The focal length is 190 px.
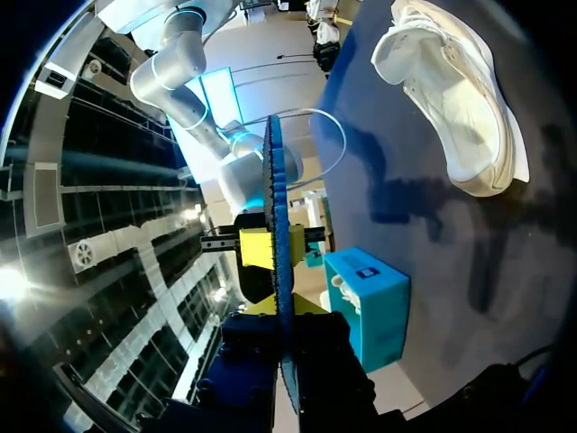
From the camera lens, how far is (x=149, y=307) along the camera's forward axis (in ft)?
11.002

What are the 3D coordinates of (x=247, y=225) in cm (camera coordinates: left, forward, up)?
(4.4, 20.9, -0.6)

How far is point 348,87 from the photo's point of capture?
0.433 m

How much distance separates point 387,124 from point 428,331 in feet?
1.547

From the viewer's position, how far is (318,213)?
1.897 metres

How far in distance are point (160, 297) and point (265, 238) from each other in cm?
530.6

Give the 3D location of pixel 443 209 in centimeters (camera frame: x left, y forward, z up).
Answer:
(-26.2, 24.1, 1.9)

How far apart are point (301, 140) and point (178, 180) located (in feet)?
17.499

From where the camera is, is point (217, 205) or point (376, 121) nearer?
point (376, 121)

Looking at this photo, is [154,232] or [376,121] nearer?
[376,121]

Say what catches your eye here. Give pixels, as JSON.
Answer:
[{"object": "insole", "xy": [275, 180]}, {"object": "shoe", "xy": [455, 99]}]

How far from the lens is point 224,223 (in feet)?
7.422

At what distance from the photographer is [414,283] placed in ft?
1.147

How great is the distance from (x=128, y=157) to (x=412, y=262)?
18.857 ft

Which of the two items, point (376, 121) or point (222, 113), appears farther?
point (222, 113)

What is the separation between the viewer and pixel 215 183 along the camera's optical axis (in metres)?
2.076

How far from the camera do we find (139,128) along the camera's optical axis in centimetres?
389.3

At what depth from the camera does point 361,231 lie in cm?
63.6
